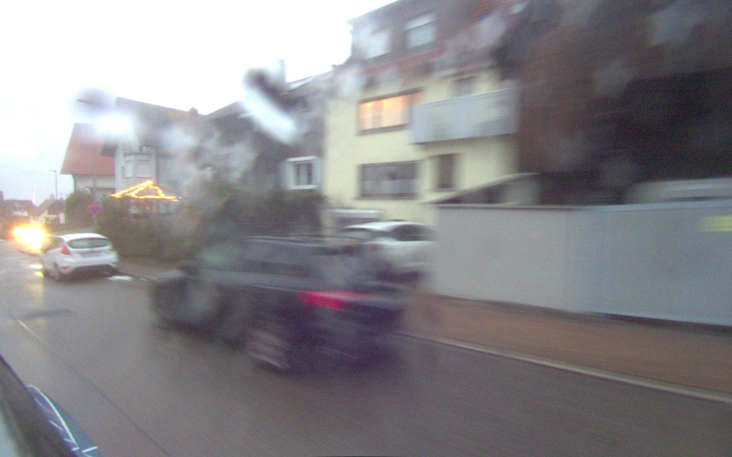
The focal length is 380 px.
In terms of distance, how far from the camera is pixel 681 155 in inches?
361

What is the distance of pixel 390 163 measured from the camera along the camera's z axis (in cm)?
1443

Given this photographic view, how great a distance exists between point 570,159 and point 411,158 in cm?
796

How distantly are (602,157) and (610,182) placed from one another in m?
5.09

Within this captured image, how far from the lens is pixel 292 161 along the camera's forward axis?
17.7 m

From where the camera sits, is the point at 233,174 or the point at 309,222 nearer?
the point at 309,222

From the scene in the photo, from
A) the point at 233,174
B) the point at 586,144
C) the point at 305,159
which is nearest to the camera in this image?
the point at 586,144

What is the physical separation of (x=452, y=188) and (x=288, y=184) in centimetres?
905

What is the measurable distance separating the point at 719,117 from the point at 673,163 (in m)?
1.36

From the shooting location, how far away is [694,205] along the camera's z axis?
5059 millimetres

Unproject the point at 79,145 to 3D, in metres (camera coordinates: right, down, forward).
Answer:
(-30.54, -8.63, 41.41)

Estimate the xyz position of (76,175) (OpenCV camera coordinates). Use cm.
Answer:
(-2938, -521, 3934)

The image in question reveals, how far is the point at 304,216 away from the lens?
1573cm

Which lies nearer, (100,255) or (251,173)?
(100,255)

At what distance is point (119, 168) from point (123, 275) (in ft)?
84.2

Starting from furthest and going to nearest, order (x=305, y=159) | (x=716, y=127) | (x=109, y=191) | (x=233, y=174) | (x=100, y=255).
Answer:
(x=109, y=191)
(x=233, y=174)
(x=305, y=159)
(x=100, y=255)
(x=716, y=127)

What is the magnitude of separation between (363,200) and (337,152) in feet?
8.07

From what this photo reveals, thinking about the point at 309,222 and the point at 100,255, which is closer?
the point at 100,255

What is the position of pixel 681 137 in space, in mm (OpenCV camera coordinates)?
(7726, -2106, 9164)

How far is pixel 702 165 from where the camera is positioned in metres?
8.93

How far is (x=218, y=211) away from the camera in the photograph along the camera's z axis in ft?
41.6

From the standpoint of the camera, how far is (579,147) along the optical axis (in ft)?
20.0

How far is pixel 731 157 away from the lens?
8647 millimetres
